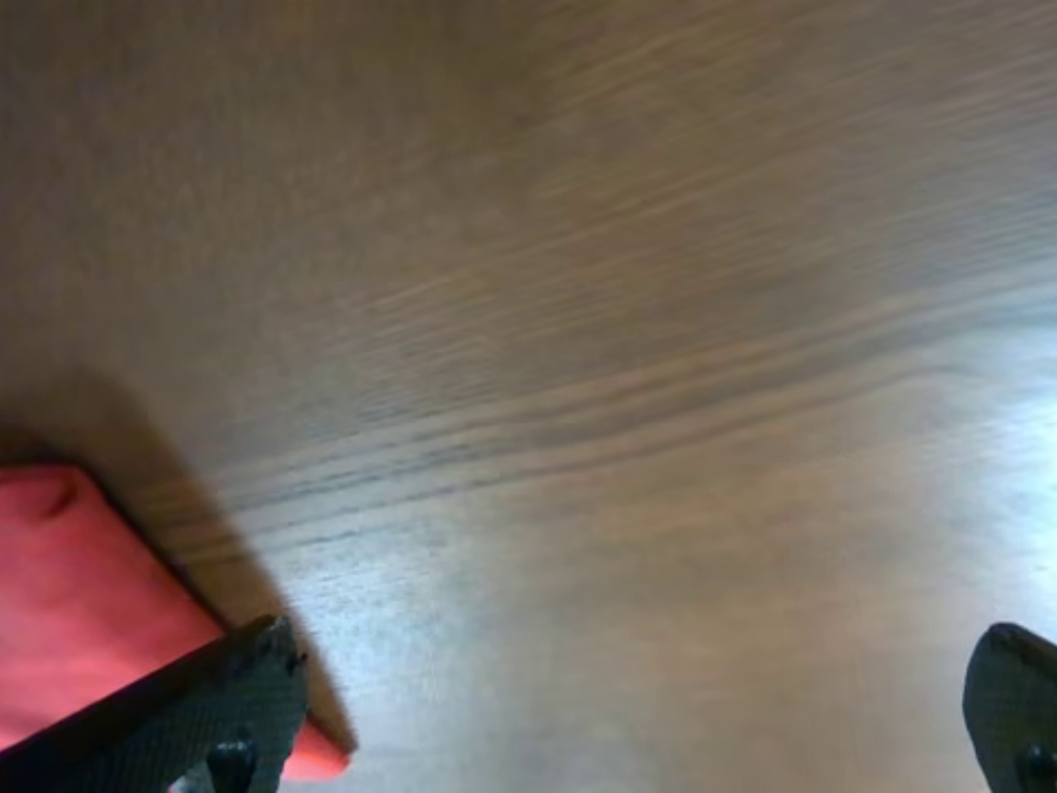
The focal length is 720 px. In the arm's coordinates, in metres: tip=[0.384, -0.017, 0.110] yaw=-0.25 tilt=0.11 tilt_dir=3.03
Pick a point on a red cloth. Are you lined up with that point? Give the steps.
Red cloth: at (64, 613)
Where the gripper would land: (684, 337)
Error right in the image ≈ -0.204 m
Error up in the image ≈ -0.098 m
Image right, in the arm's axes = (cos(yaw), sin(yaw)) = (cos(-0.25), sin(-0.25)) = (0.969, -0.247)
Image up, in the arm's axes = (-sin(yaw), cos(yaw)) = (0.247, 0.969)
Move = error right * image right + error up * image up = -0.204 * (0.969, -0.247) + (-0.098) * (0.247, 0.969) = (-0.222, -0.045) m
Target = tip + move = (0.384, -0.017) + (-0.222, -0.045) = (0.162, -0.062) m
Length of the move = sqrt((-0.222)^2 + (-0.045)^2) = 0.227 m
Lined up (within 0.02 m)? 0.227 >= 0.02, so no
